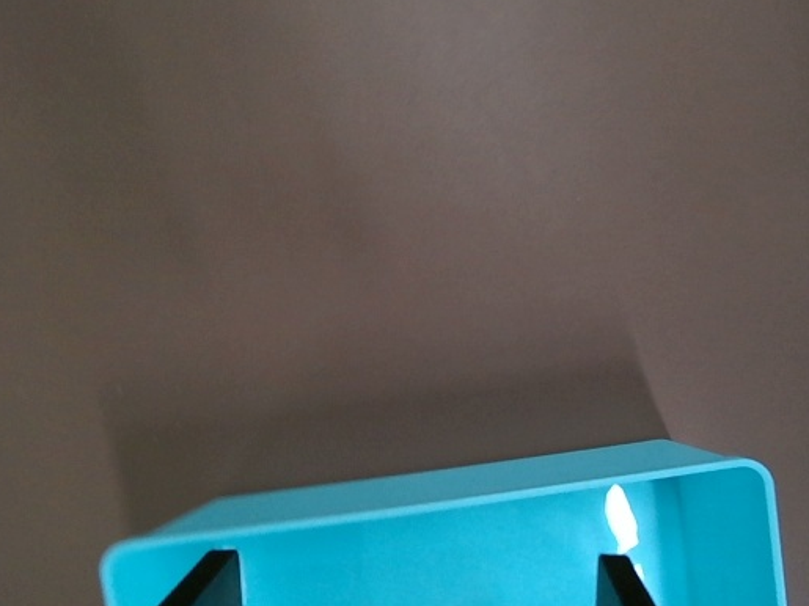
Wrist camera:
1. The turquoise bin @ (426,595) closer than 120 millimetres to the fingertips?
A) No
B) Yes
A
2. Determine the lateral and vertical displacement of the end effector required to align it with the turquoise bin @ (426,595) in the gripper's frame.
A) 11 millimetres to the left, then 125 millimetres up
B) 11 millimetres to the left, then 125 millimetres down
B
